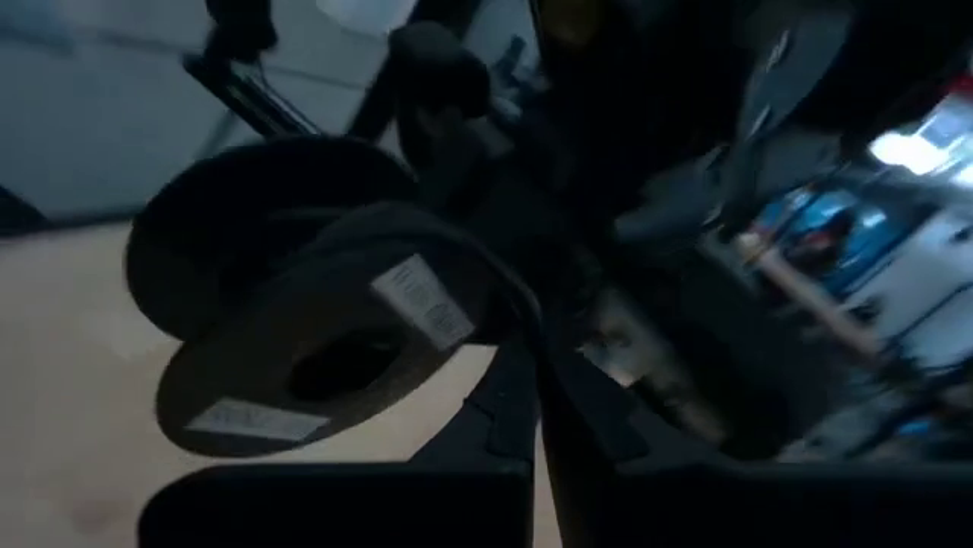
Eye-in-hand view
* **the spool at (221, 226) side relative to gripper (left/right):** left
